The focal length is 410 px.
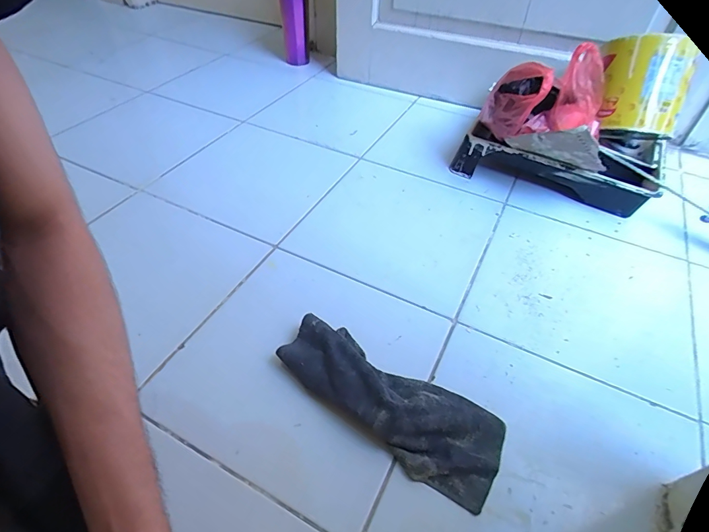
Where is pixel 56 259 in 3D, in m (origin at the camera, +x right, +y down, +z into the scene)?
(-0.209, -0.005, 0.286)

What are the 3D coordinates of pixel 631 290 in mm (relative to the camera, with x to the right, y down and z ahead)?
(414, 37, 610)

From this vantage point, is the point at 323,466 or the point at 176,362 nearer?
the point at 323,466

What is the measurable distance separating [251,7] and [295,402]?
1228mm

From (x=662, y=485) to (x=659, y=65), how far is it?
0.670m

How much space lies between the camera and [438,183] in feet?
2.566

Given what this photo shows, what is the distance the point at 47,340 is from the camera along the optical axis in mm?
294

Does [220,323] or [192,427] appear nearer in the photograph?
[192,427]

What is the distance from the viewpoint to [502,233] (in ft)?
2.287

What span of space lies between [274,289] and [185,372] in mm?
163

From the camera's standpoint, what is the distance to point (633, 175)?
27.25 inches

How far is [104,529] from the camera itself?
29.3cm

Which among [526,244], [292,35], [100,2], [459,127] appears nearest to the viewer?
[526,244]

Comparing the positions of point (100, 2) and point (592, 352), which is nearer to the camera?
point (592, 352)

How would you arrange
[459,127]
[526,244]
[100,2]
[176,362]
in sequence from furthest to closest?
[100,2], [459,127], [526,244], [176,362]

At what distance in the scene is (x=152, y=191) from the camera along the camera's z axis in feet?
2.435

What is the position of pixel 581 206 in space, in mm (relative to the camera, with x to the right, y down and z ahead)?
(413, -109, 742)

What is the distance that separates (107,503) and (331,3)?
1131 millimetres

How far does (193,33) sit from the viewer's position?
4.498ft

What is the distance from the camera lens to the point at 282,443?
0.448m

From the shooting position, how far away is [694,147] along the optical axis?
87.9 cm

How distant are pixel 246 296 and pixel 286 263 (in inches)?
3.12

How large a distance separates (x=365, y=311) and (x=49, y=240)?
1.245ft
